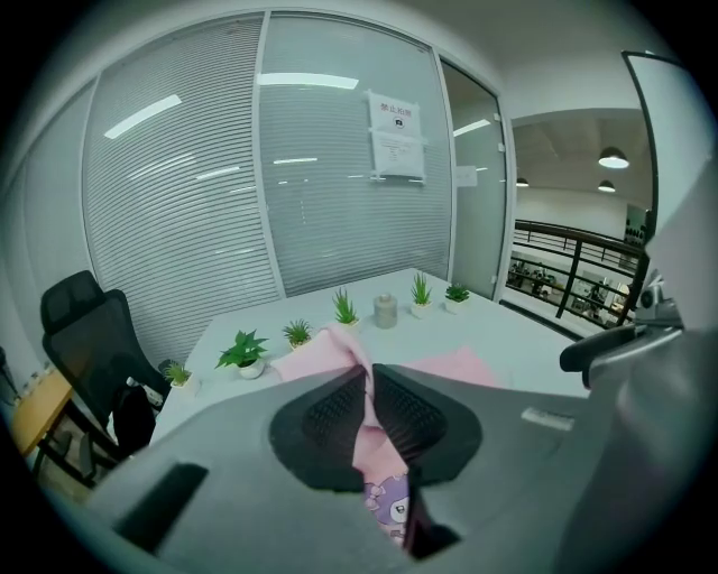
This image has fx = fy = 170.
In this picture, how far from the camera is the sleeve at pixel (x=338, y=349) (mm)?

approximately 114 millimetres

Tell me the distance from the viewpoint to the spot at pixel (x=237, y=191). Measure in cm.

approximately 54.6 centimetres

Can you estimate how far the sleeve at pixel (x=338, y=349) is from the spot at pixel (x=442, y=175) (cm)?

approximately 118.5 centimetres

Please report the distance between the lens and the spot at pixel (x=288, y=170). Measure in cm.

approximately 60.8 centimetres

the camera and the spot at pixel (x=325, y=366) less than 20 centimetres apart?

yes

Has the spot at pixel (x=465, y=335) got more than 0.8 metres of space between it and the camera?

no

